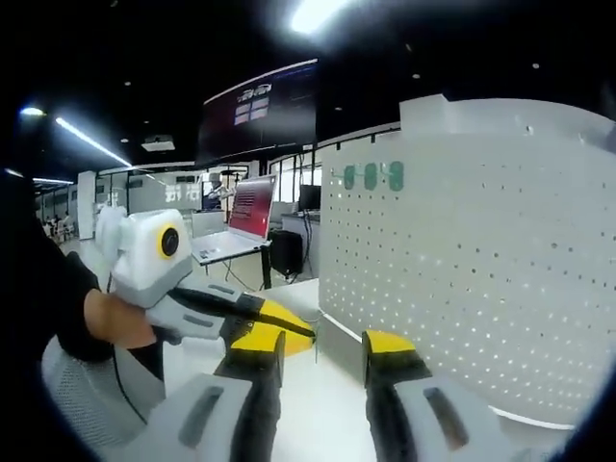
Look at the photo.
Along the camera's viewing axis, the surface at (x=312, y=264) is two hundred fifty-four centimetres out.
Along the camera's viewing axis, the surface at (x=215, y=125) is sixty-nine centimetres out.
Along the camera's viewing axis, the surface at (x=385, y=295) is thirty-one centimetres out.
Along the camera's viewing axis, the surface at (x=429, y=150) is twenty-two centimetres out.
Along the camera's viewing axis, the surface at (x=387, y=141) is twenty-eight centimetres out.
